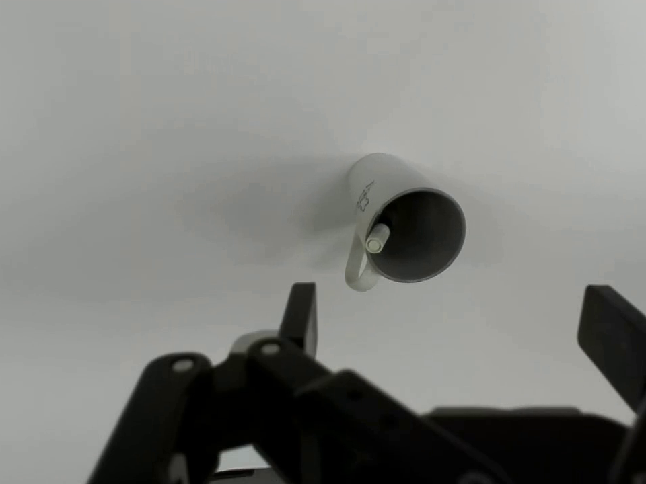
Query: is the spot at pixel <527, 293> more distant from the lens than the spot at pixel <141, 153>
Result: Yes
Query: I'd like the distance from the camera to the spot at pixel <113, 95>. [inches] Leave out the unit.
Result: 17.0
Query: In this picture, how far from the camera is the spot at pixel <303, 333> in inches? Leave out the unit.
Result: 5.0
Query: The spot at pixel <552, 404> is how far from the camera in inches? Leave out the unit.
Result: 27.2
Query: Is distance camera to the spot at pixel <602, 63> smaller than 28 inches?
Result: Yes
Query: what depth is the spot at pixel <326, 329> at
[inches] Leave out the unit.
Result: 22.5
